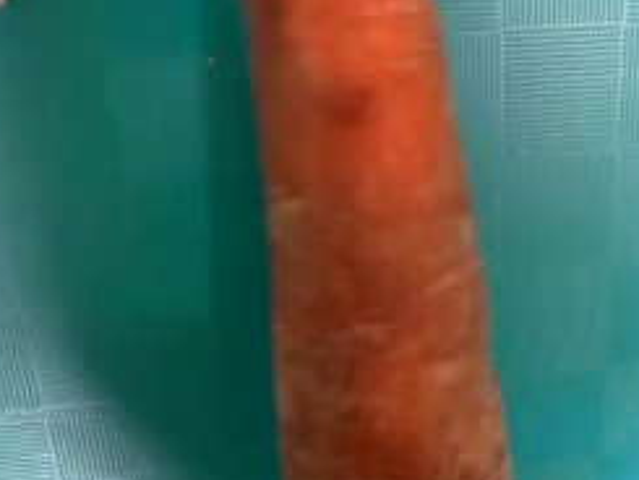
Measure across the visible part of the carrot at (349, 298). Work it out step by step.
Physical span: about 2.0 cm
Edges: (275, 306), (482, 284)
Apparent span = sqrt((482 - 275)^2 + (306 - 284)^2) = 208 px
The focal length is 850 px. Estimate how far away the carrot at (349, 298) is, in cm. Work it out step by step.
Depth = focal length * physical span / apparent span = 850 * 2.0 / 208 = 8.2 cm
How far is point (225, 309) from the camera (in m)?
0.09
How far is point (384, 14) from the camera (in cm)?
7.4
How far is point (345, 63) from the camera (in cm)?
7.3
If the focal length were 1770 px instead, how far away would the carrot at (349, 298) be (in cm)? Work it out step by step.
Depth = focal length * physical span / apparent span = 1770 * 2.0 / 208 = 17.0 cm
